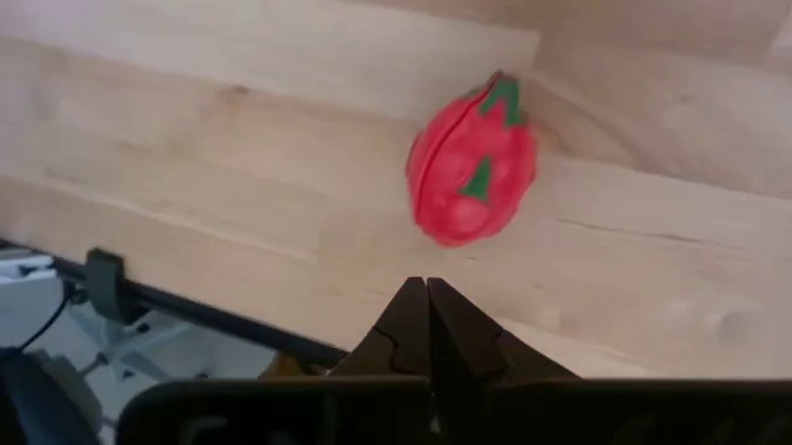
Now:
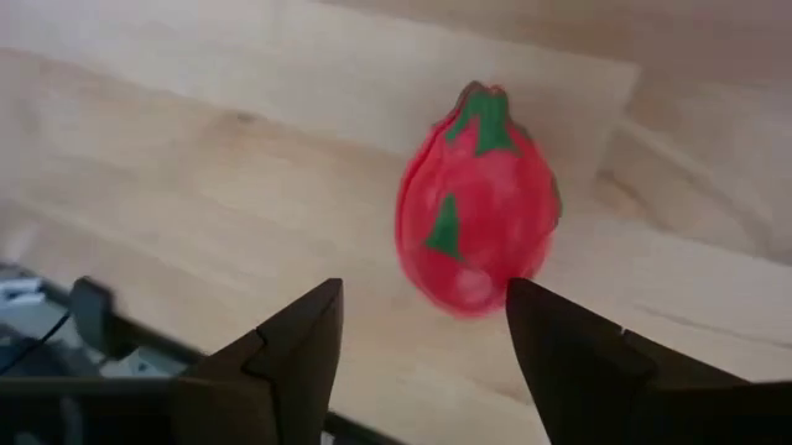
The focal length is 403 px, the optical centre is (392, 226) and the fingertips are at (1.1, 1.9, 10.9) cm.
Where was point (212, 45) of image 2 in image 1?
[211, 29]
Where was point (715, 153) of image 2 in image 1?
[599, 93]
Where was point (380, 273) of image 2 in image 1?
[377, 219]
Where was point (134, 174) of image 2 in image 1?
[142, 148]
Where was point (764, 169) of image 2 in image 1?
[632, 103]
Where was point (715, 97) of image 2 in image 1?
[601, 54]
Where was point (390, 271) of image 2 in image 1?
[388, 216]
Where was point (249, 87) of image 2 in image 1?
[245, 63]
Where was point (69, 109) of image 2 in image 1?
[78, 92]
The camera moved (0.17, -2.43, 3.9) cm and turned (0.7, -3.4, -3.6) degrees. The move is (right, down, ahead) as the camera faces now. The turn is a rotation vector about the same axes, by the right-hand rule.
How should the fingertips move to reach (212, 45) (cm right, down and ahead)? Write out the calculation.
Same point in image 1: (211, 29)
Lens distortion: small
With the camera's turn undone = (211, 29) rotated by (-0.7, 3.4, 3.6) degrees = (252, 30)
Parallax in x = 252 − 212 = 40 px
Pixels from centre = 252 − 392 = -140 px
Depth = (focal length × move right − pixels from centre × move ahead) / parallax = (403 × 0.17 − (-140) × 3.9) / 40 = (68.51 − (-546)) / 40 = 614.51 / 40 = 15.4 cm
Right of the camera = (x − centre x) × depth / focal length = (212 − 392) × 15.4 / 403 = -6.9 cm
Down from the camera = (y − centre y) × depth / focal length = (45 − 226) × 15.4 / 403 = -6.9 cm
From the fingertips = (right, down, depth) − fingertips = (-6.9, -6.9, 15.4) − (1.1, 1.9, 10.9) = (-8.0, -8.8, 4.5) cm
Would the fingertips close on that exact spot? no
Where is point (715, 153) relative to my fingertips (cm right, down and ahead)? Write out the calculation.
Same point in image 1: (599, 93)
Lens distortion: small
With the camera's turn undone = (599, 93) rotated by (-0.7, 3.4, 3.6) degrees = (637, 108)
Parallax in x = 637 − 715 = -78 px
Pixels from centre = 637 − 392 = 245 px
Depth = (focal length × move right − pixels from centre × move ahead) / parallax = (403 × 0.17 − 245 × 3.9) / (-78) = (68.51 − 955.5) / (-78) = -886.99 / (-78) = 11.4 cm
Right of the camera ≈ 9.3 cm
Down from the camera ≈ -2.1 cm
From the fingertips = (right, down, depth) − fingertips = (9.3, -2.1, 11.4) − (1.1, 1.9, 10.9) = (8.2, -4.0, 0.5) cm
Would the fingertips close on that exact spot? no
